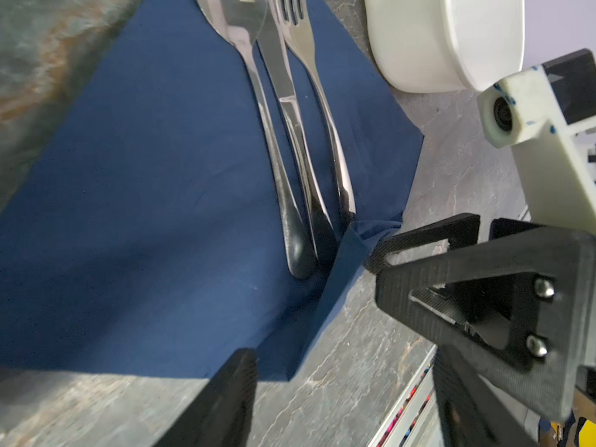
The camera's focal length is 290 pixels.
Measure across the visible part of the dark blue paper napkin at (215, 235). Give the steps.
Real size ≈ 14.3 cm
Endpoints: (58, 131), (335, 314)
Size in pixels = √((335 − 58)² + (314 − 131)²) = 332 px
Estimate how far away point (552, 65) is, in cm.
14.1
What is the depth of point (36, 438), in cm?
9.8
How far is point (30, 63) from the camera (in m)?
0.094
